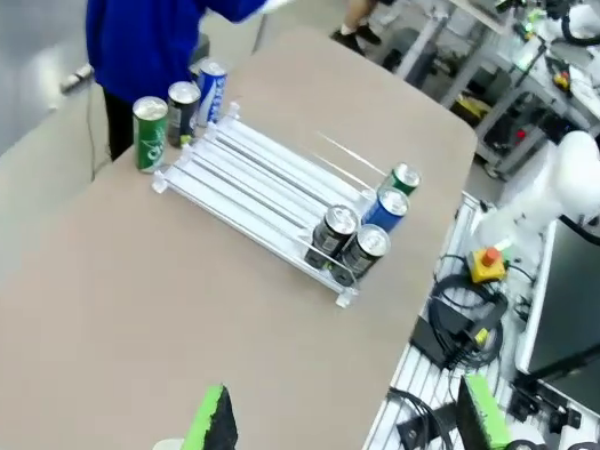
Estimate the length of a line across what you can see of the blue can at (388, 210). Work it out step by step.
Real size: about 4.6 cm
Edge pixels: (374, 202), (400, 218)
Size in pixels = sqrt((400 - 374)^2 + (218 - 202)^2) = 31 px
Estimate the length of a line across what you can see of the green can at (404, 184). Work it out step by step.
Real size: about 4.6 cm
Edge pixels: (390, 173), (413, 190)
Size in pixels = sqrt((413 - 390)^2 + (190 - 173)^2) = 29 px
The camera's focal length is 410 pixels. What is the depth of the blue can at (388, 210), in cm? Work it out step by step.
Distance = focal length * real size / size in pixels = 410 * 4.6 / 31 = 60.8 cm
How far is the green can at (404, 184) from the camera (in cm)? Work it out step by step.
Distance = focal length * real size / size in pixels = 410 * 4.6 / 29 = 65.0 cm
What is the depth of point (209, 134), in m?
0.72
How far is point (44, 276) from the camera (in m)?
0.52
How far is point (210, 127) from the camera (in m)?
0.74
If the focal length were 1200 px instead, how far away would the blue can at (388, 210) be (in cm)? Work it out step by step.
Distance = focal length * real size / size in pixels = 1200 * 4.6 / 31 = 178.1 cm
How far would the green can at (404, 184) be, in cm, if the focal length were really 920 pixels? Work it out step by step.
Distance = focal length * real size / size in pixels = 920 * 4.6 / 29 = 145.9 cm
